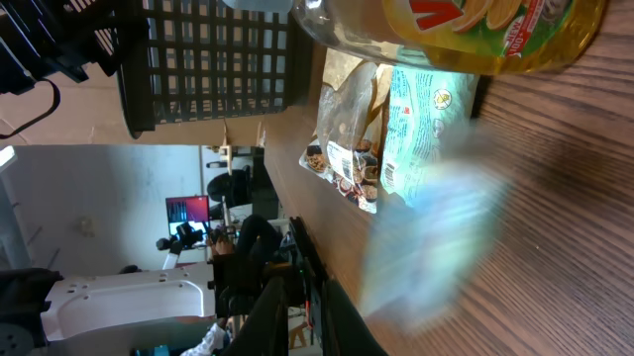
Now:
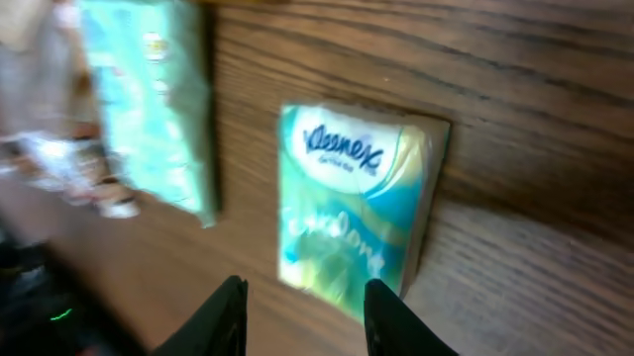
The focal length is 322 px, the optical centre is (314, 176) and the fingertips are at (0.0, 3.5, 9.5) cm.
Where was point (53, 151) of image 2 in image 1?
[342, 156]
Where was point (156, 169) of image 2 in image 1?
[411, 179]
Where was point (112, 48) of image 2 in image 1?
[409, 96]
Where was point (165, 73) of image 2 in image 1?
[443, 116]
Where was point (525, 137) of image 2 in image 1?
out of view
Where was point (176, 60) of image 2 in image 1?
[454, 108]
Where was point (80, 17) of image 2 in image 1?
[394, 75]
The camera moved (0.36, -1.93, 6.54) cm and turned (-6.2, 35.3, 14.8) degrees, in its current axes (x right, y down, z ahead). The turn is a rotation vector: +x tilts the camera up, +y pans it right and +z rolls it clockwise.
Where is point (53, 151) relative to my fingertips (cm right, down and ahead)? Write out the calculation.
In image 1: (342, 156)
Lens distortion: small
Corrected for the turn = (342, 156) rotated by (6.2, -35.3, -14.8) degrees = (114, 135)
Parallax in x = 114 - 53 = 61 px
Pixels from centre = 114 - 314 = -200 px
Depth = (focal length * move right - pixels from centre * move ahead) / parallax = (322 * 0.36 - (-200) * 6.54) / 61 = (115.92 - (-1308)) / 61 = 1423.92 / 61 = 23.3 cm
Right of the camera = (x - centre x) * depth / focal length = (53 - 314) * 23.3 / 322 = -18.9 cm
Down from the camera = (y - centre y) * depth / focal length = (151 - 176) * 23.3 / 322 = -1.8 cm
Offset = (right, down, depth) - fingertips = (-18.9, -1.8, 23.3) - (0.0, 3.5, 9.5) = (-18.9, -5.3, 13.8) cm
Is that point where the fingertips would close? no
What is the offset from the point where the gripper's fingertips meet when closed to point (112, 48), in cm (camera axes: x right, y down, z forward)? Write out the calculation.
In image 1: (409, 96)
Lens distortion: small
Corrected for the turn = (409, 96) rotated by (6.2, -35.3, -14.8) degrees = (175, 58)
Parallax in x = 175 - 112 = 63 px
Pixels from centre = 175 - 314 = -139 px
Depth = (focal length * move right - pixels from centre * move ahead) / parallax = (322 * 0.36 - (-139) * 6.54) / 63 = (115.92 - (-909.06)) / 63 = 1024.98 / 63 = 16.3 cm
Right of the camera ~ -10.4 cm
Down from the camera ~ -6.5 cm
Offset = (right, down, depth) - fingertips = (-10.4, -6.5, 16.3) - (0.0, 3.5, 9.5) = (-10.4, -10.0, 6.8) cm
Is that point where the fingertips would close? no
